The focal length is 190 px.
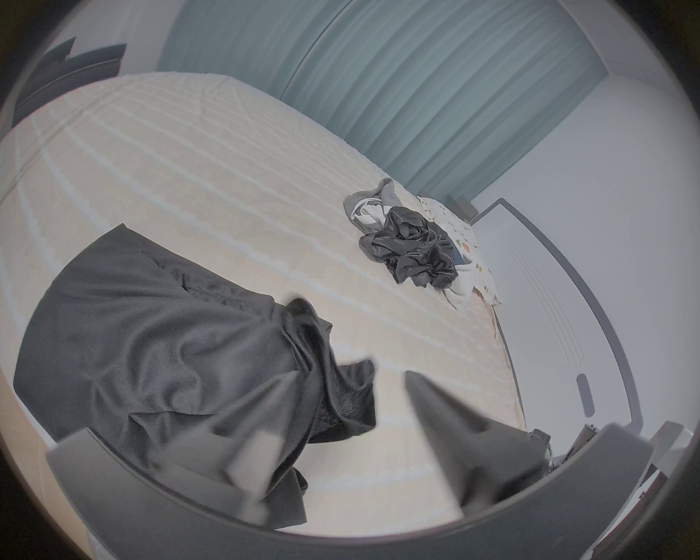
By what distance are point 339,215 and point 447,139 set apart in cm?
136.1

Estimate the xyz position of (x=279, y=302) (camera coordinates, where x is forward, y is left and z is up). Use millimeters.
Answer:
(219, 83, -26)

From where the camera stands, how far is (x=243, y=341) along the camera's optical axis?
0.16 metres

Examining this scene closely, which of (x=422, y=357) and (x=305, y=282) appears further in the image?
(x=422, y=357)

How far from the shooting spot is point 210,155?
272 millimetres

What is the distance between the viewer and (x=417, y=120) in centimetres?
105.3

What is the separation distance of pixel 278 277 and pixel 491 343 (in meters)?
0.77

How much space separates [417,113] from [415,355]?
1.53 meters

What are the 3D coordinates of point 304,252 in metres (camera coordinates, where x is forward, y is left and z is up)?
(0.288, 0.068, 0.042)

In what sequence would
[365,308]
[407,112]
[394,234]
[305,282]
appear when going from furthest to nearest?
[407,112] → [394,234] → [365,308] → [305,282]

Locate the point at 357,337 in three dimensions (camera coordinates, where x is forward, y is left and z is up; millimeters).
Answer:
(261, -13, -82)

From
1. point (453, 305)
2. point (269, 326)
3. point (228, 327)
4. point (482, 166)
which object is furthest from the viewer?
point (482, 166)

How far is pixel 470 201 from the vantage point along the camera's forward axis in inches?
54.59

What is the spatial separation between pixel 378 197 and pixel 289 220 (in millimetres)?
244

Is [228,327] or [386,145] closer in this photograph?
[228,327]

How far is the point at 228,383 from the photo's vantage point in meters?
0.13

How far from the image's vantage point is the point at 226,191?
0.837ft

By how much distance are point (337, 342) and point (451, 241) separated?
19.82 inches

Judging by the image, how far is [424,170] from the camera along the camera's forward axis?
1332mm

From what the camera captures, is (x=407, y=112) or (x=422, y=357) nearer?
(x=422, y=357)

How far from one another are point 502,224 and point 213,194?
140.5 cm

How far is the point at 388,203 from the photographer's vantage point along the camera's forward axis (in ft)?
1.36

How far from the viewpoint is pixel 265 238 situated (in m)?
0.26
